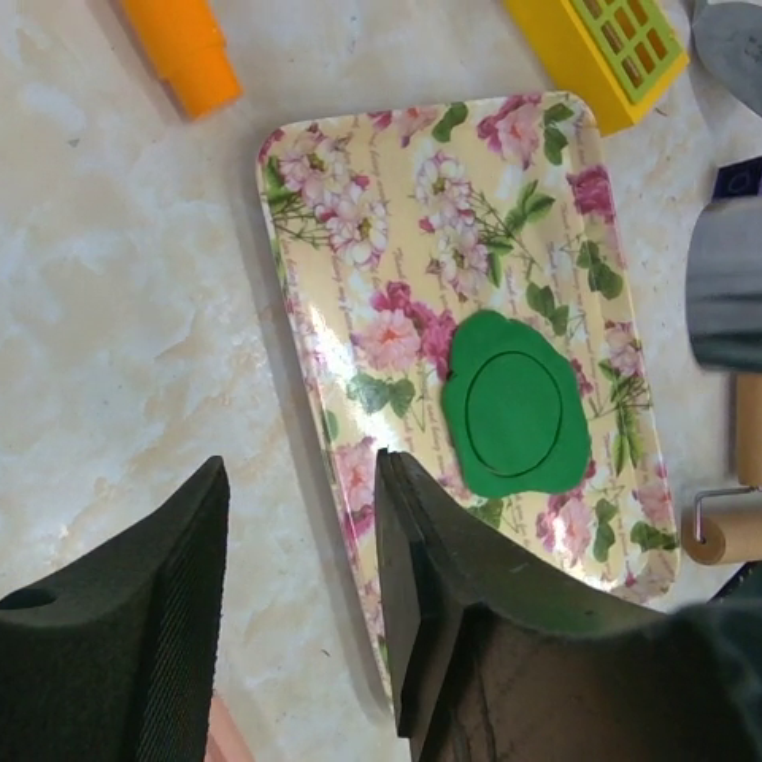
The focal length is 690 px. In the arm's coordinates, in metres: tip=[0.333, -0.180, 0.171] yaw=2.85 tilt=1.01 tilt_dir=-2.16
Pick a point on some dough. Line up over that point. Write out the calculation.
Dough: pixel (516, 405)
Where the gripper would land: (156, 450)
Gap right in the image ≈ 0.188 m
Gap up in the image ≈ 0.022 m
Image right, in the arm's axes = (cos(yaw), sin(yaw)) = (cos(2.85), sin(2.85)) = (-0.958, 0.287)
Image up, in the arm's axes = (-sin(yaw), cos(yaw)) = (-0.287, -0.958)
Move = gap right * image right + gap up * image up = 0.188 * (-0.958, 0.287) + 0.022 * (-0.287, -0.958) = (-0.186, 0.033) m
Target = tip + move = (0.333, -0.180) + (-0.186, 0.033) = (0.147, -0.147) m
Distance to move = sqrt((-0.186)^2 + 0.033^2) = 0.189 m
Already lined up (within 0.02 m)? 0.189 >= 0.02, so no
